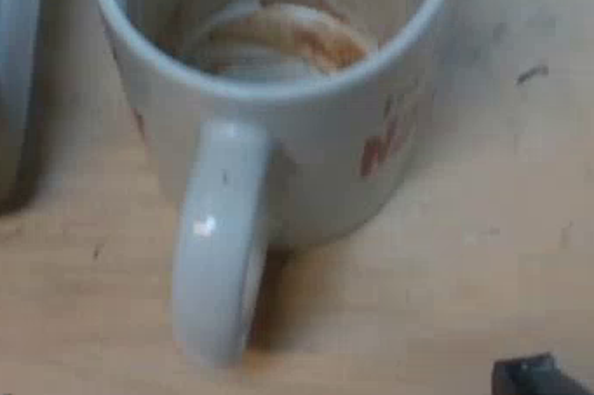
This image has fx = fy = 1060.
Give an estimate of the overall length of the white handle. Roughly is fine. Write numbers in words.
six centimetres

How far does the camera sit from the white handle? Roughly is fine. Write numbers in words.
twenty-three centimetres

